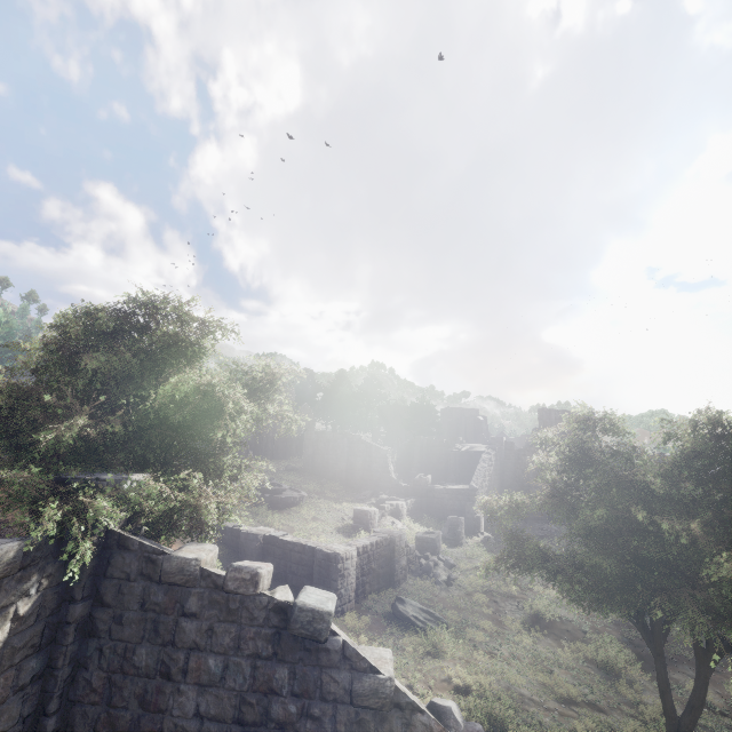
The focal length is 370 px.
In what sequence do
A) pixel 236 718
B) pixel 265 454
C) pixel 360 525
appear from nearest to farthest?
pixel 236 718
pixel 360 525
pixel 265 454

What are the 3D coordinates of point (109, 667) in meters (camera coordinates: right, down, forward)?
(-4.40, 5.16, 6.27)

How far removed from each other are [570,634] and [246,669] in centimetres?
1629

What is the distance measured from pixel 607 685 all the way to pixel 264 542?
48.5 ft

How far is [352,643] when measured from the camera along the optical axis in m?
6.52

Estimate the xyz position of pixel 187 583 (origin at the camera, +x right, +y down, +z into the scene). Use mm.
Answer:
(-3166, 3853, 6473)

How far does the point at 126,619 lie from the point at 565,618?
1832cm

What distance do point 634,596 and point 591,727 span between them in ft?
17.0

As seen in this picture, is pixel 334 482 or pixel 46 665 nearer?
pixel 46 665

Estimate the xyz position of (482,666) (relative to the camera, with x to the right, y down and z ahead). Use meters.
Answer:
(4.25, 10.99, 13.40)

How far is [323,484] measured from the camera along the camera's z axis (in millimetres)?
37406

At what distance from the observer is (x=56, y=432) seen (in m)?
6.98

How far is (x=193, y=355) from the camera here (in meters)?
9.61

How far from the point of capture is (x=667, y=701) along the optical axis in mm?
10289

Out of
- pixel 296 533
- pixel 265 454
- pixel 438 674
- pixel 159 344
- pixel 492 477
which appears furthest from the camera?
pixel 265 454

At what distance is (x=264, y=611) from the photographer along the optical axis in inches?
249

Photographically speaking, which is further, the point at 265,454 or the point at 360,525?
the point at 265,454

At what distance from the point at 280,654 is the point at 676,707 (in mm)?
15268

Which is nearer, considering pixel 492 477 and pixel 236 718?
pixel 236 718

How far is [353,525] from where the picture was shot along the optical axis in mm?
26000

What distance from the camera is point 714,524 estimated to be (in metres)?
9.28

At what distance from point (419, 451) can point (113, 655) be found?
40249 mm

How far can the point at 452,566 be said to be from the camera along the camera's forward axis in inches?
831
